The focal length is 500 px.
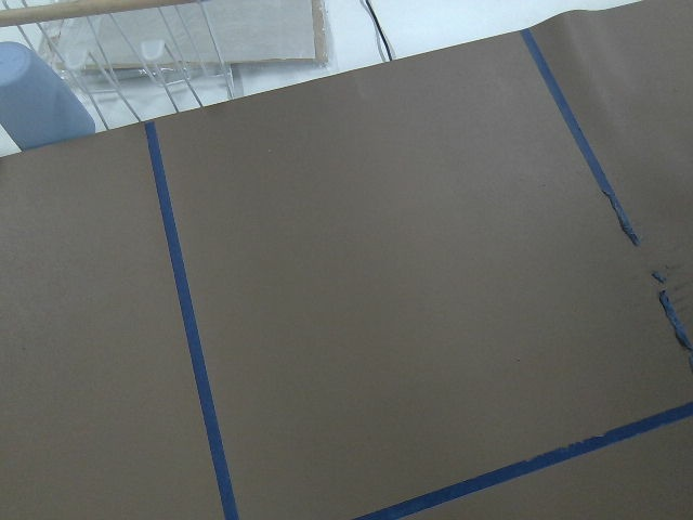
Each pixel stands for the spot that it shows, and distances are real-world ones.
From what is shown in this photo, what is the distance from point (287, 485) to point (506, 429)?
0.181 metres

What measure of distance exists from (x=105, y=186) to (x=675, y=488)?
552 mm

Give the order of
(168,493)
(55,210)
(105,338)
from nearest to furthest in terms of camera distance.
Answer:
(168,493) → (105,338) → (55,210)

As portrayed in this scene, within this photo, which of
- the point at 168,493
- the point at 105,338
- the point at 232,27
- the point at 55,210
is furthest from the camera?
the point at 232,27

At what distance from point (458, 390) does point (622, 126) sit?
314 millimetres

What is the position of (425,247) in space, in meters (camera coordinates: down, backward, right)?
(-0.014, -0.458, 0.071)

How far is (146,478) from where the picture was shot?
0.394m

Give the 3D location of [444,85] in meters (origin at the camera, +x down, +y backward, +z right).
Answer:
(-0.181, -0.514, 0.099)

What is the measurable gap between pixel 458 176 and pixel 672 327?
9.06 inches

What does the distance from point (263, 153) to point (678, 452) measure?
442 millimetres

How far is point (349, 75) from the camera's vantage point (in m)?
0.516

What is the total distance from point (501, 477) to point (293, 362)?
190 millimetres

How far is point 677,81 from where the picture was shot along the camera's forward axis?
519mm

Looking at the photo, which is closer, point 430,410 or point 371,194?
point 430,410

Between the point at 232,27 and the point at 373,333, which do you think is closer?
the point at 373,333

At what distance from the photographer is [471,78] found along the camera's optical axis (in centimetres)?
51.6

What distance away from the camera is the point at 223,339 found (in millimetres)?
430

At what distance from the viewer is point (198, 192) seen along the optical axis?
47.2cm

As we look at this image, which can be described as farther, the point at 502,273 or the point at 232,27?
the point at 232,27

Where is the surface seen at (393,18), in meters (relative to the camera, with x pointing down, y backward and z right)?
(-0.324, -0.668, 0.062)

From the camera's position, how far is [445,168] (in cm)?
48.4

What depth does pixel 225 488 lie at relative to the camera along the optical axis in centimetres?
39.3

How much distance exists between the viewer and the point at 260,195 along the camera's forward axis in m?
0.472
